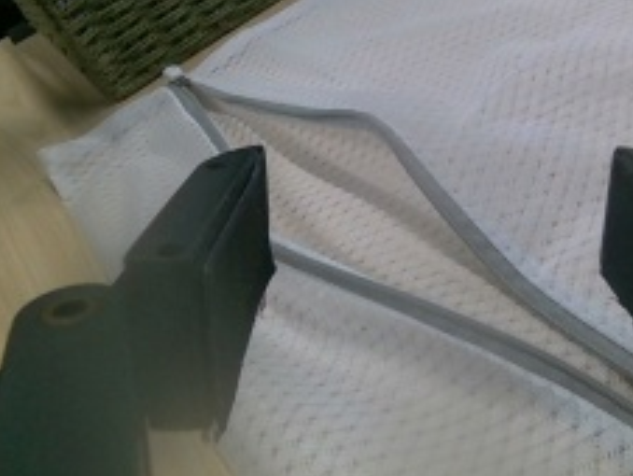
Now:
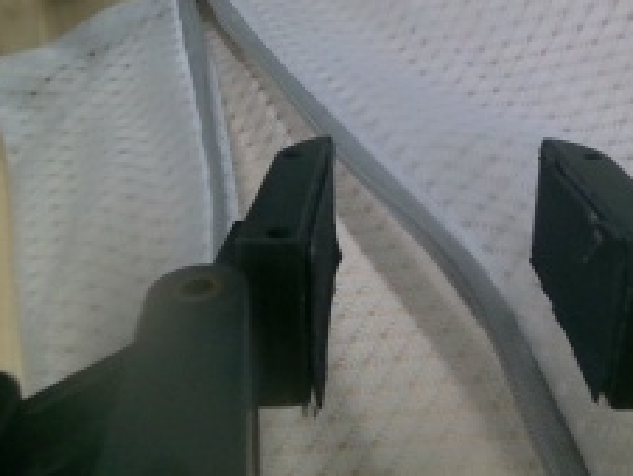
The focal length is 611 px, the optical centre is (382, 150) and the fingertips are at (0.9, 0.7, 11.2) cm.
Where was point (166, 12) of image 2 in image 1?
[167, 99]
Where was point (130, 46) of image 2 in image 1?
[143, 125]
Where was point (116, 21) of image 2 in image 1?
[129, 112]
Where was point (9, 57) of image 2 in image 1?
[55, 146]
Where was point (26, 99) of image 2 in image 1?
[73, 168]
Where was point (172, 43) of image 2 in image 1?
[178, 115]
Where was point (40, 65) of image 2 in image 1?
[79, 147]
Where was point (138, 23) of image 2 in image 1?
[147, 110]
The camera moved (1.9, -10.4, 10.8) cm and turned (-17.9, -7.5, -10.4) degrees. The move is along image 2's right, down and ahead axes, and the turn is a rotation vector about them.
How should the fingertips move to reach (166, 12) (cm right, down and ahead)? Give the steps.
Same point in image 1: (167, 99)
Lens distortion: small
Corrected for the turn = (167, 99) rotated by (17.9, 7.5, 10.4) degrees = (270, -133)
Disparity in y = -133 - 12 = -145 px
Pixels from centre = -133 - 150 = -283 px
Depth = (focal length * move down - pixels from centre * move ahead) / disparity = (611 * (-10.4) - (-283) * 10.8) / (-145) = (-6354.4 - (-3056.4)) / (-145) = -3298 / (-145) = 22.7 cm
Right of the camera = (x - centre x) * depth / focal length = (166 - 382) * 22.7 / 611 = -8.0 cm
Down from the camera = (y - centre y) * depth / focal length = (12 - 150) * 22.7 / 611 = -5.1 cm
Offset = (right, down, depth) - fingertips = (-8.0, -5.1, 22.7) - (0.9, 0.7, 11.2) = (-8.9, -5.8, 11.5) cm
Between the fingers? no
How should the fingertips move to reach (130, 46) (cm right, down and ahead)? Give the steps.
Same point in image 1: (143, 125)
Lens distortion: small
Corrected for the turn = (143, 125) rotated by (17.9, 7.5, 10.4) degrees = (244, -107)
Disparity in y = -107 - 46 = -153 px
Pixels from centre = -107 - 150 = -257 px
Depth = (focal length * move down - pixels from centre * move ahead) / disparity = (611 * (-10.4) - (-257) * 10.8) / (-153) = (-6354.4 - (-2775.6)) / (-153) = -3578.8 / (-153) = 23.4 cm
Right of the camera = (x - centre x) * depth / focal length = (130 - 382) * 23.4 / 611 = -9.7 cm
Down from the camera = (y - centre y) * depth / focal length = (46 - 150) * 23.4 / 611 = -4.0 cm
Offset = (right, down, depth) - fingertips = (-9.7, -4.0, 23.4) - (0.9, 0.7, 11.2) = (-10.6, -4.7, 12.2) cm
Between the fingers? no
